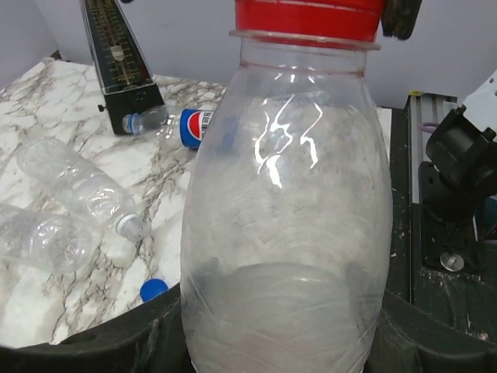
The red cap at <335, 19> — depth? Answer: 67 millimeters
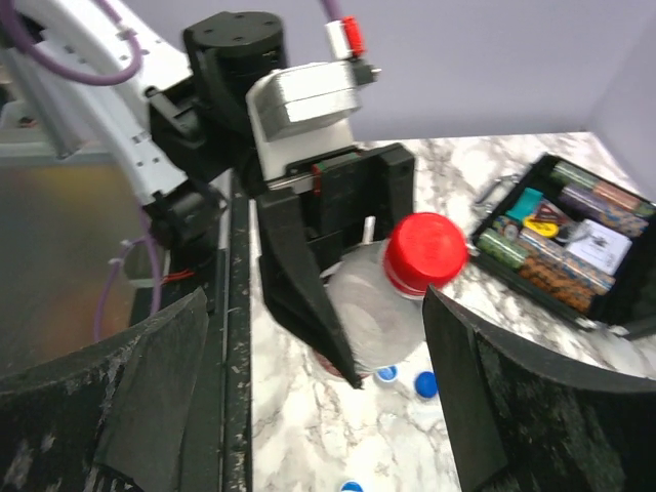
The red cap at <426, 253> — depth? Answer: 157 millimeters
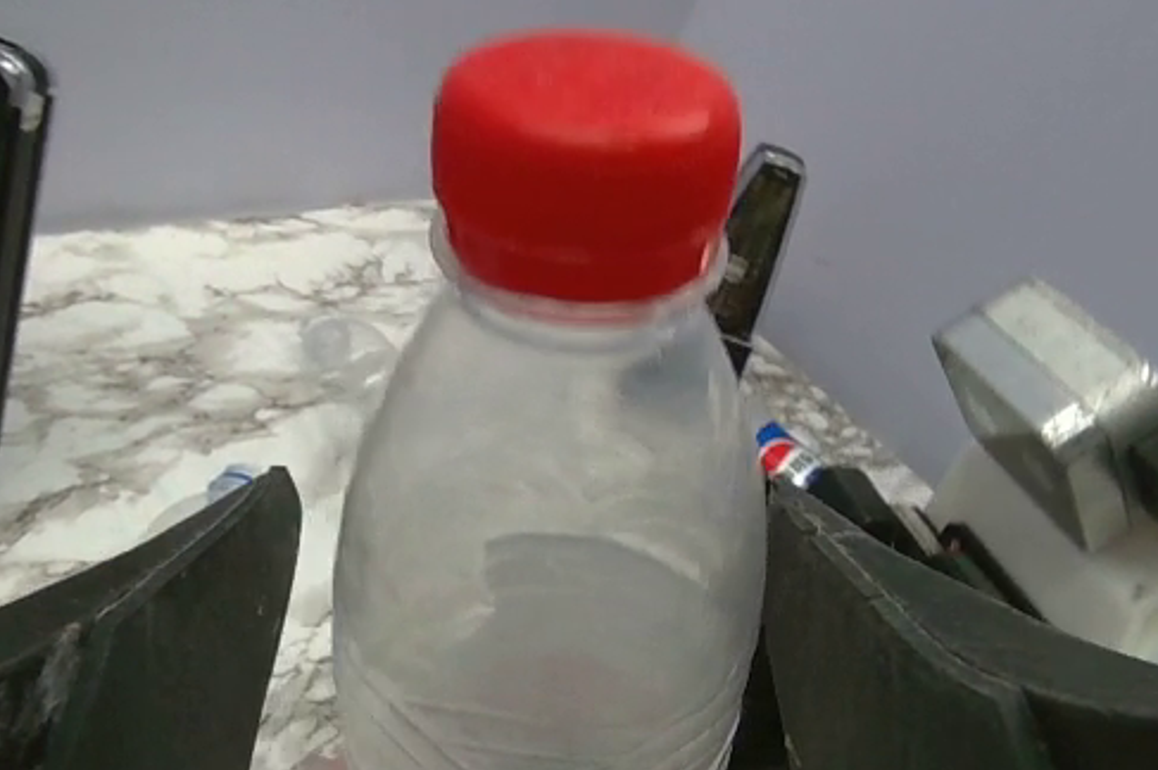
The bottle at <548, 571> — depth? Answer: 105 millimeters
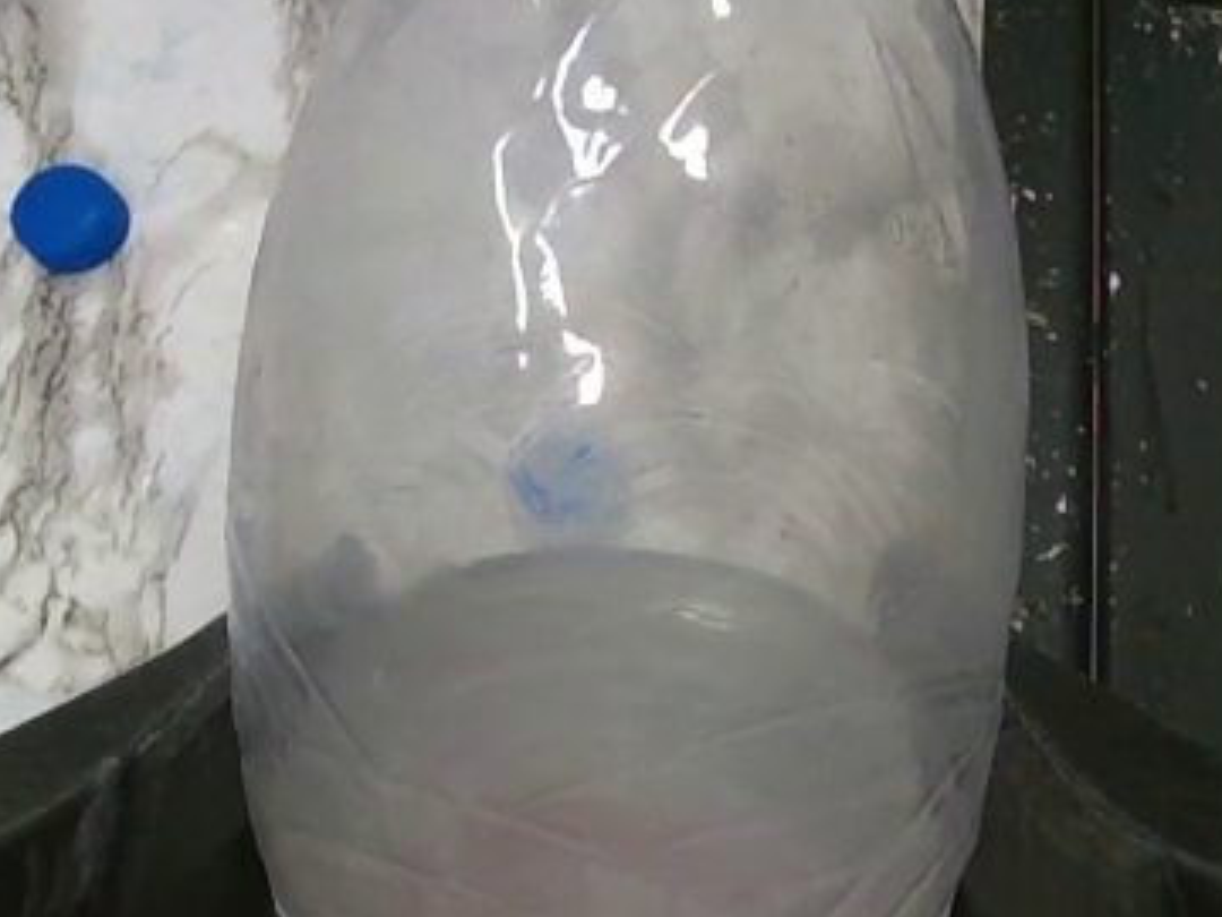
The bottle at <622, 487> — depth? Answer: 76 millimeters
